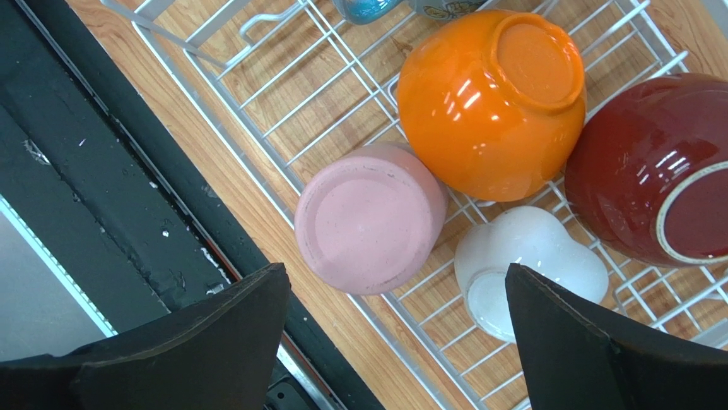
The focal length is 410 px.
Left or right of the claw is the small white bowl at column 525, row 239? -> Right
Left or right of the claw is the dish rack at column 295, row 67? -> Left
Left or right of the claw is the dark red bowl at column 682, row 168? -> Right
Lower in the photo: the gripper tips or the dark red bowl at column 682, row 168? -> The gripper tips
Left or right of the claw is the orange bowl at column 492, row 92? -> Right
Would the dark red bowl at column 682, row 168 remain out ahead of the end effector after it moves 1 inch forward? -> Yep
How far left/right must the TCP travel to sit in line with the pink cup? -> 0.4 inches left
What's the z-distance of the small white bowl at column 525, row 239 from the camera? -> 9.5 inches
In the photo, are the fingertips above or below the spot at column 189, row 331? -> Above
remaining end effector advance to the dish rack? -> 9.2 inches
